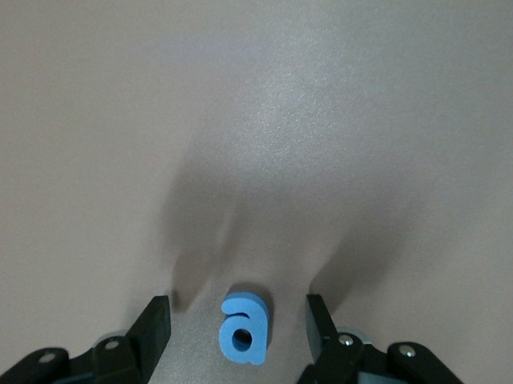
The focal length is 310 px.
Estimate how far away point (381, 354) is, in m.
0.109
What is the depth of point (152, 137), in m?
0.154
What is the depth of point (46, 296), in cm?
16.4
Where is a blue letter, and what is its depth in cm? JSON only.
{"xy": [243, 332], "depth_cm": 15.6}
